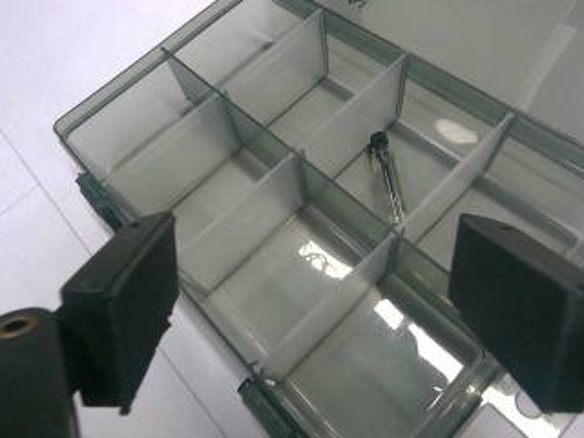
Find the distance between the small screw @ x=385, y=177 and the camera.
Along the camera's viewing axis, the small screw @ x=385, y=177 is 180 millimeters out.
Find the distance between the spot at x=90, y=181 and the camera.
Along the camera's viewing axis, the spot at x=90, y=181 is 163 millimeters out.
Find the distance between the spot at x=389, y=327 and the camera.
Along the camera's viewing axis, the spot at x=389, y=327 is 157 millimeters out.
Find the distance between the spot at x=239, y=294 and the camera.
Along the camera's viewing axis, the spot at x=239, y=294 is 172 millimeters out.
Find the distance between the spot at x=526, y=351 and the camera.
Along the camera's viewing axis, the spot at x=526, y=351 is 72 millimeters out.
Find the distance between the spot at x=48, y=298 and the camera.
Along the camera's viewing axis, the spot at x=48, y=298 is 186 millimeters out.
